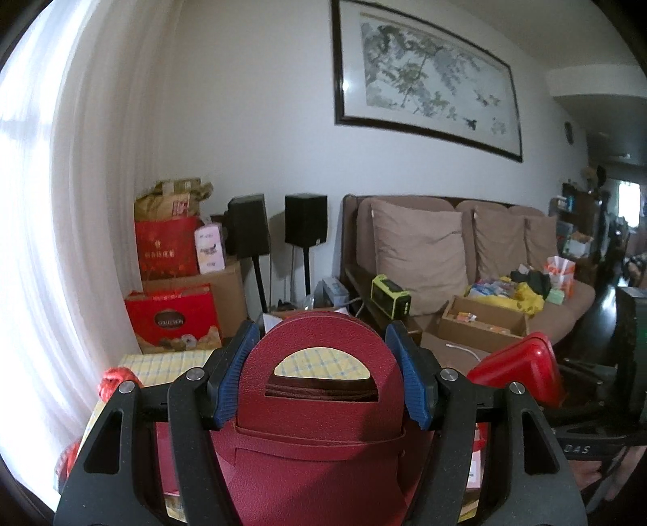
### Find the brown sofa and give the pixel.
(464, 251)

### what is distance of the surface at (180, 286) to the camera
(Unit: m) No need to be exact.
0.78

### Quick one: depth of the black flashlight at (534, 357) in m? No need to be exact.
not in this picture

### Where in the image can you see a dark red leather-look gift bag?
(319, 404)

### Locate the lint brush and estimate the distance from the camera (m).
not visible

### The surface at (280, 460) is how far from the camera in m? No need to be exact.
0.07

